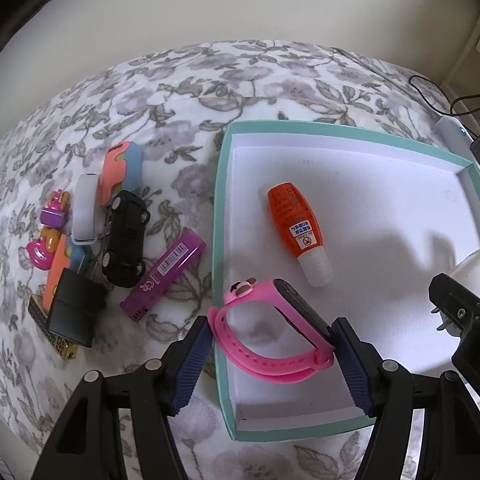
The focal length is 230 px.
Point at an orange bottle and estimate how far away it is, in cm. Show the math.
Position in the image: (294, 220)
Endpoints: (278, 184), (323, 285)
Size in the image = sqrt((323 - 278)^2 + (285 - 184)^2) = 111 px
True size: about 7.6 cm
Distance = focal length * true size / size in the image = 230 * 7.6 / 111 = 15.7 cm
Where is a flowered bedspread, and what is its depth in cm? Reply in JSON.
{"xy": [173, 102], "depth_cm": 20.4}
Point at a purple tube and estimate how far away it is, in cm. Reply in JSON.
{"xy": [186, 249], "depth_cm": 15.2}
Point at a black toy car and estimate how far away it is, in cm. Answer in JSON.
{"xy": [122, 262], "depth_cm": 13.4}
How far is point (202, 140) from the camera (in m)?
0.190
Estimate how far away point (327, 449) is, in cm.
12.6
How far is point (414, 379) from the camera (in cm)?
6.6
